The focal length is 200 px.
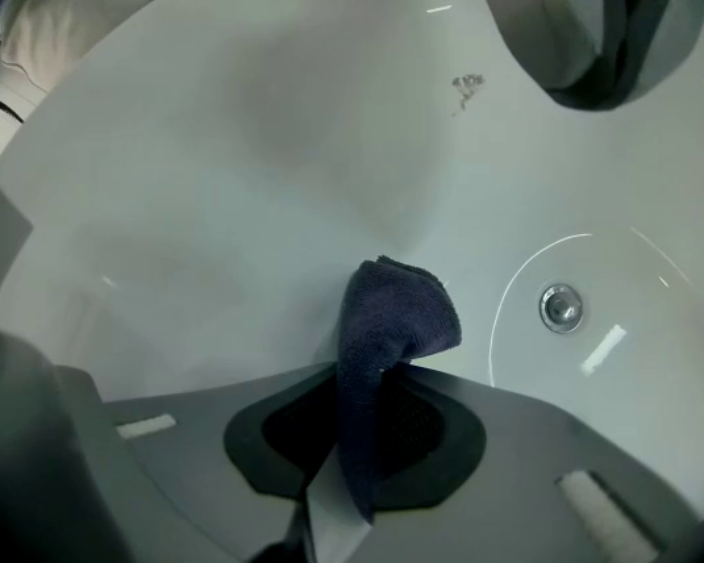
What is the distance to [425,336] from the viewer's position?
100mm

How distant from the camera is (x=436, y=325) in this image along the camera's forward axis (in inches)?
3.98

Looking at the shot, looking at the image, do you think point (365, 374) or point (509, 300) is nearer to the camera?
point (365, 374)

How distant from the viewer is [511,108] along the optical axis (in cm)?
11.3

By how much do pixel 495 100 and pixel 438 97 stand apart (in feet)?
0.204

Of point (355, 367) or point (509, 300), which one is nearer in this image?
point (355, 367)

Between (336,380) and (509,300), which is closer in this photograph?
(336,380)

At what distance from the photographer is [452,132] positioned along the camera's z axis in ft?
0.434

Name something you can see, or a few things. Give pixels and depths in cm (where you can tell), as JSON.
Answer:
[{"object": "dark navy folded terry cloth", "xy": [396, 312], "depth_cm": 9.7}, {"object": "round chrome drain", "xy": [561, 307]}]

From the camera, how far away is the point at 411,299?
0.100 metres

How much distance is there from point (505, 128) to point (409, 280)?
18.8cm

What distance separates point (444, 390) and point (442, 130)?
0.188 m

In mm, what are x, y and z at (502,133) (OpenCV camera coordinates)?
(142, -141, 129)

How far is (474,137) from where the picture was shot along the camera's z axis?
0.440 feet

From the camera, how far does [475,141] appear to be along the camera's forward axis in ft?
0.447

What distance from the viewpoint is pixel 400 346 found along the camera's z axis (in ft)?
0.312

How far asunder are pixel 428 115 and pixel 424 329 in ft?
0.543

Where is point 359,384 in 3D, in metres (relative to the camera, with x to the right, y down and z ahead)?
(0.003, 0.050, 0.091)
